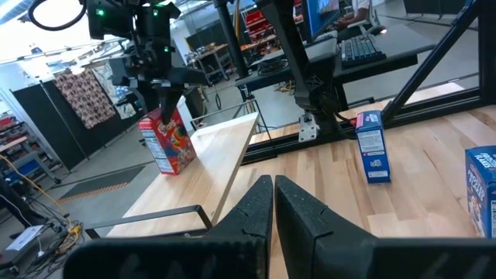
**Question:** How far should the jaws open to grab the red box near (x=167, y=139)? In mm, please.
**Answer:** 84 mm

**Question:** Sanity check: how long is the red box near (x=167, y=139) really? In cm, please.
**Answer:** 12.9 cm

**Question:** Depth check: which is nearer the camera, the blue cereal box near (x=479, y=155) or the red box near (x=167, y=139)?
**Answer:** the blue cereal box

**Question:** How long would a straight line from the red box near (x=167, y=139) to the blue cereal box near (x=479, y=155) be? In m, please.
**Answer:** 0.471 m

